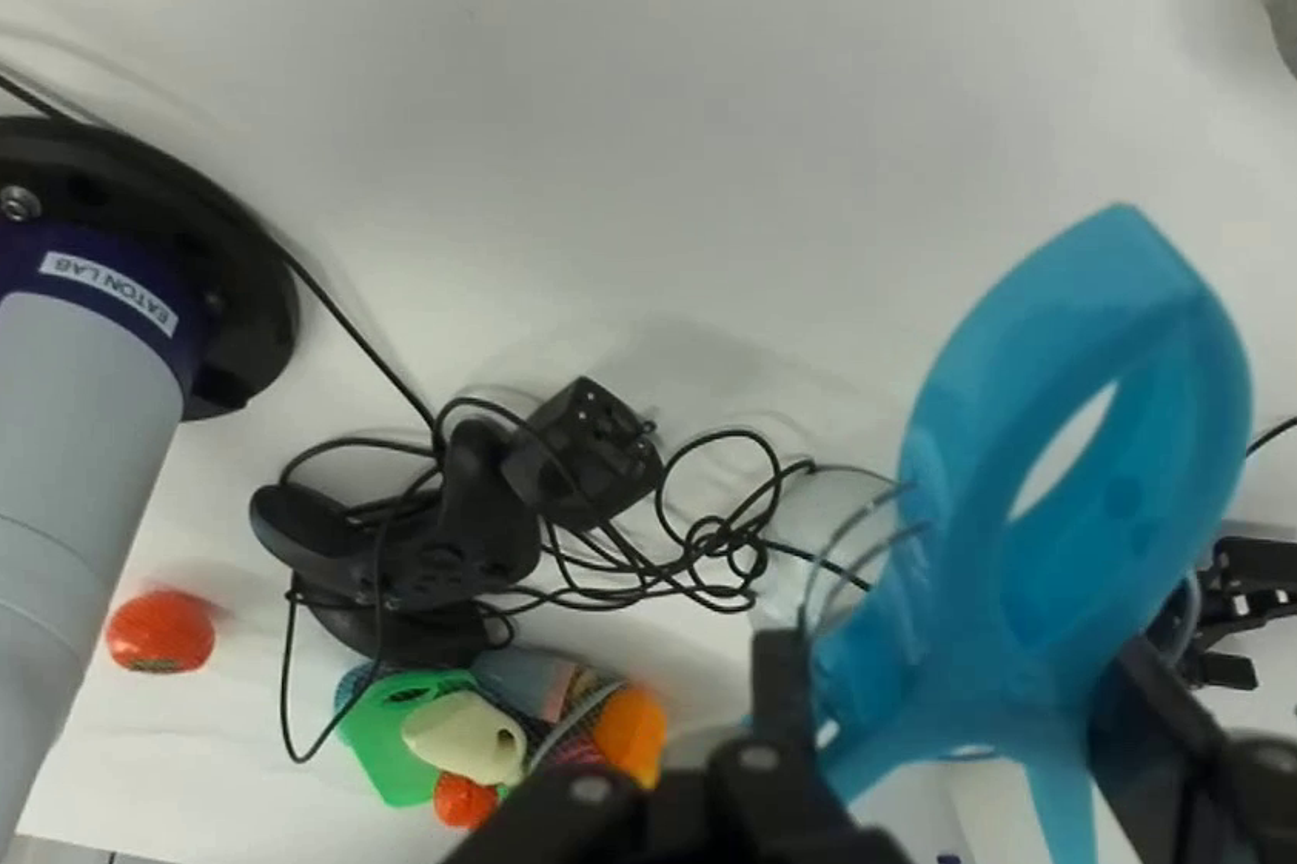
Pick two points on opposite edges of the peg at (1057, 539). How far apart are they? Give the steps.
Physical size: about 3.9 cm
Endpoints: (900, 487), (1181, 581)
Size in the image = sqrt((1181 - 900)^2 + (581 - 487)^2) = 296 px
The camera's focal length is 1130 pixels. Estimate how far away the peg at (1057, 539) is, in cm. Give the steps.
Distance from the camera = focal length * physical size / size in the image = 1130 * 3.9 / 296 = 14.9 cm
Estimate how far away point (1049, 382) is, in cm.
13.0
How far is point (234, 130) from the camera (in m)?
0.45
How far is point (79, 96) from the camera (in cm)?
43.2
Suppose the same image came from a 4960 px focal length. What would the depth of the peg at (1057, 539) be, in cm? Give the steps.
Distance from the camera = focal length * physical size / size in the image = 4960 * 3.9 / 296 = 65.4 cm
